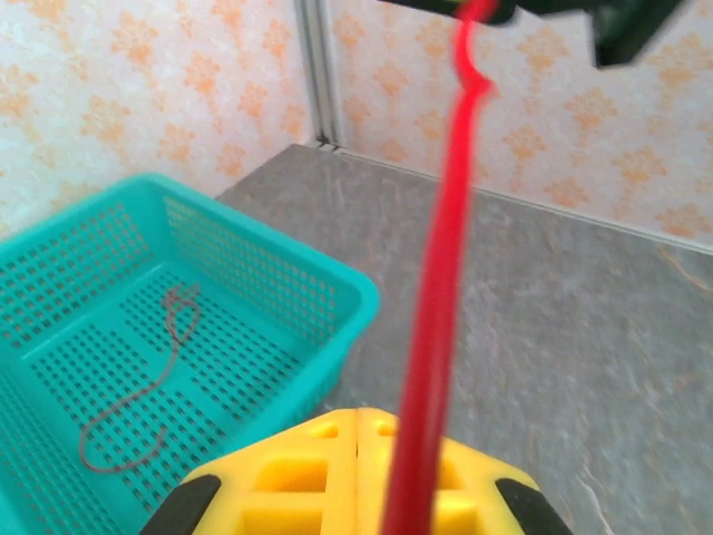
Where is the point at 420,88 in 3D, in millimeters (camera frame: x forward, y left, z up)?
(644, -103, 265)

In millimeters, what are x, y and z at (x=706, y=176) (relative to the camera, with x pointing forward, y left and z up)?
(502, -411, 106)

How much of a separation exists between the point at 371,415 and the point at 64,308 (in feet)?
1.597

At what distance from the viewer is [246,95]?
62.8 cm

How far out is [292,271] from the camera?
0.382 metres

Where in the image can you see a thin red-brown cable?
(144,392)

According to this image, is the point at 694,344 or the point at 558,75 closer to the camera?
the point at 694,344

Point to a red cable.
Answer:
(440, 279)

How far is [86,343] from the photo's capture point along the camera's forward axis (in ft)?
1.479

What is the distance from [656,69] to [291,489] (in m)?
0.580

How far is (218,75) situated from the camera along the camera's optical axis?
1.894ft

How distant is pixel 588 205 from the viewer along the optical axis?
0.605 m

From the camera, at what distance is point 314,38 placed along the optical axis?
26.26 inches

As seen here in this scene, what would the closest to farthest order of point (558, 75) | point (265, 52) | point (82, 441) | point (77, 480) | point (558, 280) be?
point (77, 480) → point (82, 441) → point (558, 280) → point (558, 75) → point (265, 52)

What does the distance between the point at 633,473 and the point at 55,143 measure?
59.4cm

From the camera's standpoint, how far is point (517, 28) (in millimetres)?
522

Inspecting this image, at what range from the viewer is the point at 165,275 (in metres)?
0.517

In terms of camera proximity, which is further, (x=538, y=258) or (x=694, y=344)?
(x=538, y=258)

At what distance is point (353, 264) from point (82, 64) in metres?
0.349
